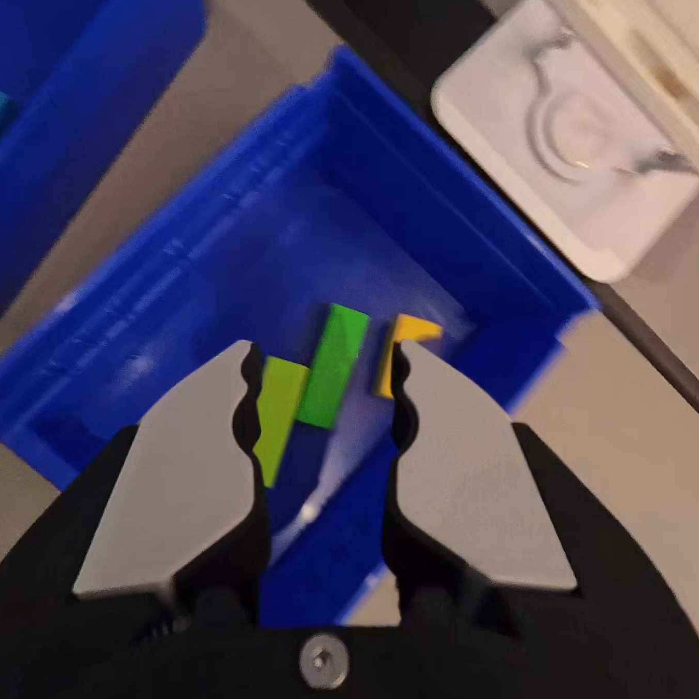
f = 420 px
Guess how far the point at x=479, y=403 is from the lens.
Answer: Seen from the camera, the point at x=479, y=403 lies at a depth of 101 mm.
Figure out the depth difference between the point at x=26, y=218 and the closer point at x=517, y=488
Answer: Depth-wise, the point at x=26, y=218 exceeds the point at x=517, y=488 by 167 mm.
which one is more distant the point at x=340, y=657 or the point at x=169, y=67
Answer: Between the point at x=340, y=657 and the point at x=169, y=67, the greater distance from the camera belongs to the point at x=169, y=67.
